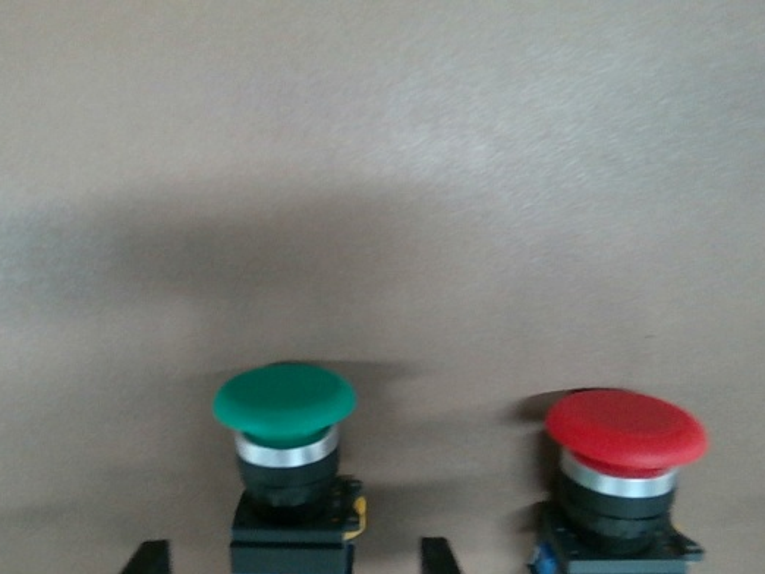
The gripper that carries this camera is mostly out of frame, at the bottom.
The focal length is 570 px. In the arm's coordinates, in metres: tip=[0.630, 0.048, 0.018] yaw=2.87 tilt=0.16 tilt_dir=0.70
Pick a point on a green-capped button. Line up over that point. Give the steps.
Green-capped button: at (285, 491)
Spot straight below the gripper: (294, 559)
Gap right in the image: about -0.001 m
Gap up in the image: about 0.023 m
Image right, in the arm's axes = (cos(yaw), sin(yaw)) = (cos(2.87), sin(2.87)) = (-0.963, 0.268)
Image up, in the arm's axes = (-sin(yaw), cos(yaw)) = (-0.268, -0.963)
Move = gap right * image right + gap up * image up = -0.001 * (-0.963, 0.268) + 0.023 * (-0.268, -0.963) = (-0.005, -0.022) m
Goal = tip + move = (0.630, 0.048) + (-0.005, -0.022) = (0.625, 0.026) m
Distance to move = sqrt((-0.005)^2 + (-0.022)^2) = 0.023 m
Lined up before moving (within 0.02 m)? 0.023 >= 0.02, so no
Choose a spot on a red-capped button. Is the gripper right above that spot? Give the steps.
Red-capped button: at (622, 483)
Spot straight below the gripper: (294, 559)
Gap right in the image: about 0.086 m
Gap up in the image: about 0.029 m
Image right, in the arm's axes = (cos(yaw), sin(yaw)) = (cos(2.87), sin(2.87)) = (-0.963, 0.268)
Image up, in the arm's axes = (-sin(yaw), cos(yaw)) = (-0.268, -0.963)
Move = gap right * image right + gap up * image up = 0.086 * (-0.963, 0.268) + 0.029 * (-0.268, -0.963) = (-0.091, -0.005) m
Goal = tip + move = (0.630, 0.048) + (-0.091, -0.005) = (0.539, 0.043) m
Distance to move = sqrt((-0.091)^2 + (-0.005)^2) = 0.091 m
Lined up (within 0.02 m)? 0.091 >= 0.02, so no
